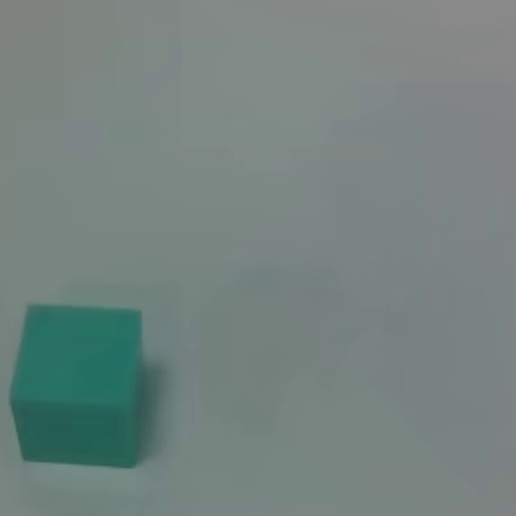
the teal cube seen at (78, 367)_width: 3.5 cm.
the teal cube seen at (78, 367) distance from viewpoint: 33.8 cm.
